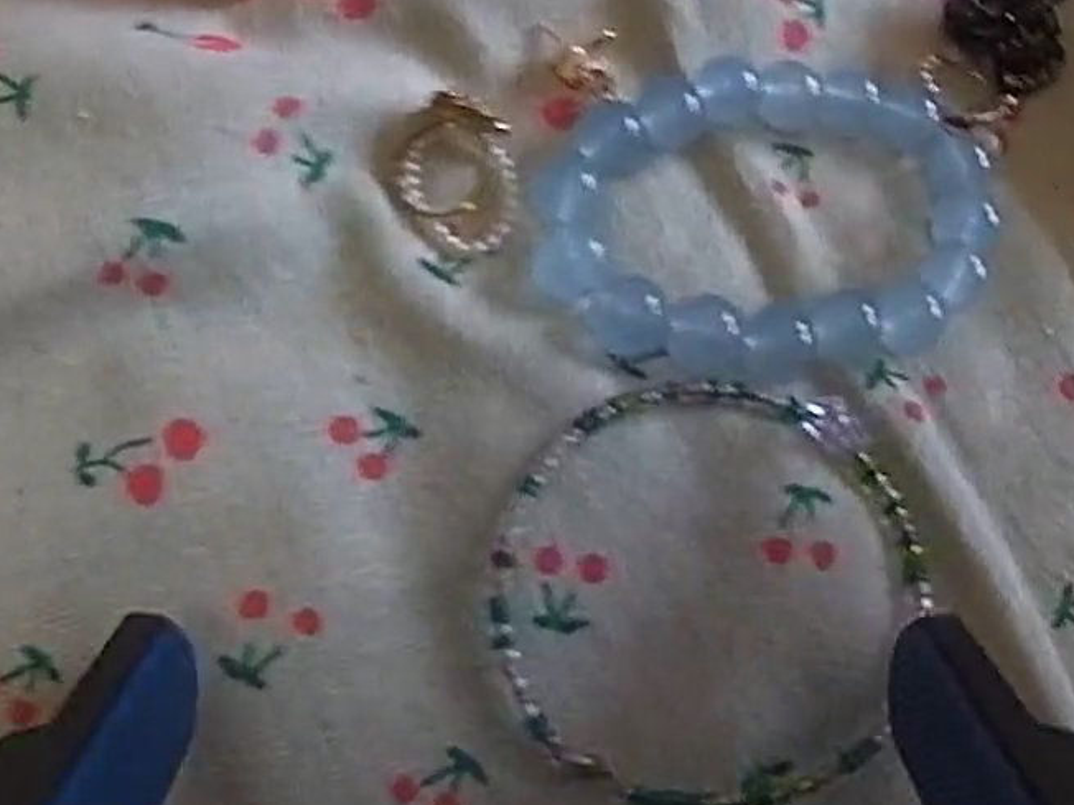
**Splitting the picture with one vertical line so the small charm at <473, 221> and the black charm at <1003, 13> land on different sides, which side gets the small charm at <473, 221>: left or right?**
Left.

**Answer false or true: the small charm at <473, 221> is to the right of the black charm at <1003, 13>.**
False.

